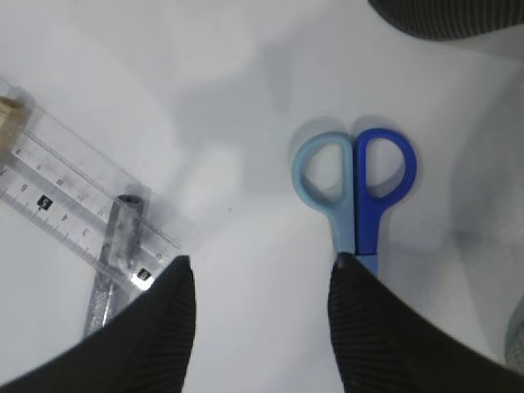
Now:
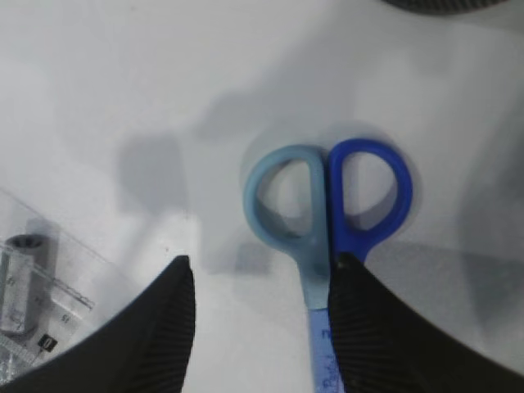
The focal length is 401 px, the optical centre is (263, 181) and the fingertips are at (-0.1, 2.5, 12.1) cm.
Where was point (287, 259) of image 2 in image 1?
[322, 218]
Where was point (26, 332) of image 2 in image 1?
[128, 267]
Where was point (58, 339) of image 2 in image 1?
[152, 272]
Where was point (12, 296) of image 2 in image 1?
[120, 239]
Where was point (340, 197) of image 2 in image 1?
[363, 173]
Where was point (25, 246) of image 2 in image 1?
[129, 202]
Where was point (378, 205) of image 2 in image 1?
[391, 179]
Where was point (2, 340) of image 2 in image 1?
[109, 272]
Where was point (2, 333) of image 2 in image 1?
[109, 267]
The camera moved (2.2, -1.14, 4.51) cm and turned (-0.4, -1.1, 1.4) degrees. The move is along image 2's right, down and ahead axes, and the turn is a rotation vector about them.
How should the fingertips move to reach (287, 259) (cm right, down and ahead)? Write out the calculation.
Match in image 1: (322, 218)
Lens distortion: small
Corrected for the turn = (322, 218) rotated by (0.4, 1.1, -1.4) degrees = (331, 214)
Parallax in y = 214 - 259 = -45 px
Pixels from centre = 214 - 181 = 33 px
Depth = (focal length * move down - pixels from centre * move ahead) / parallax = (401 * (-1.14) - 33 * 4.51) / (-45) = (-457.14 - 148.83) / (-45) = -605.97 / (-45) = 13.5 cm
Right of the camera = (x - centre x) * depth / focal length = (287 - 263) * 13.5 / 401 = 0.8 cm
Down from the camera = (y - centre y) * depth / focal length = (259 - 181) * 13.5 / 401 = 2.6 cm
From the fingertips = (right, down, depth) - fingertips = (0.8, 2.6, 13.5) - (-0.1, 2.5, 12.1) = (0.9, 0.1, 1.4) cm
Between the fingers? maybe
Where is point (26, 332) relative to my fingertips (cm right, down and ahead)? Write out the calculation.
Match in image 1: (128, 267)
Lens distortion: small
Corrected for the turn = (128, 267) rotated by (0.4, 1.1, -1.4) degrees = (139, 267)
Parallax in x = 139 - 26 = 113 px
Pixels from centre = 139 - 263 = -124 px
Depth = (focal length * move right - pixels from centre * move ahead) / parallax = (401 * 2.2 - (-124) * 4.51) / 113 = (882.2 - (-559.24)) / 113 = 1441.44 / 113 = 12.8 cm
Right of the camera = (x - centre x) * depth / focal length = (26 - 263) * 12.8 / 401 = -7.6 cm
Down from the camera = (y - centre y) * depth / focal length = (332 - 181) * 12.8 / 401 = 4.8 cm
From the fingertips = (right, down, depth) - fingertips = (-7.6, 4.8, 12.8) - (-0.1, 2.5, 12.1) = (-7.5, 2.3, 0.7) cm
Between the fingers? no
